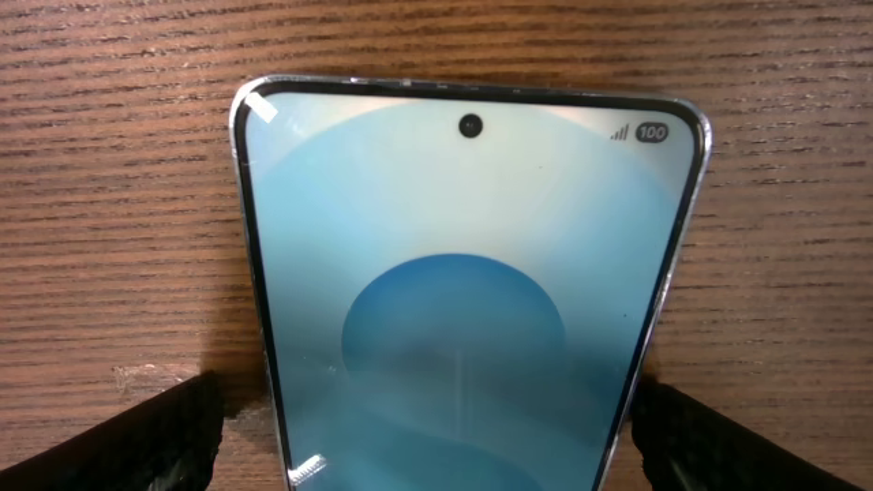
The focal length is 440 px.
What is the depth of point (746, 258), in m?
0.086
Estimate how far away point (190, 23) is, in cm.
6.8
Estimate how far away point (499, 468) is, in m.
0.099
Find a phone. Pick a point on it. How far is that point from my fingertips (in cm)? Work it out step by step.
Where the fingertips would meet: at (432, 403), depth ≈ 9.5 cm
Phone: at (465, 210), depth ≈ 7.4 cm
Forward = object depth - fingertip depth = 7.4 - 9.5 = -2.1 cm
Right of the fingertips ≈ 0.6 cm
Down from the fingertips ≈ -4.0 cm
Distance = √(forward² + right² + down²) = √((-2.1)² + 0.6² + (-4.0)²) = 4.6 cm
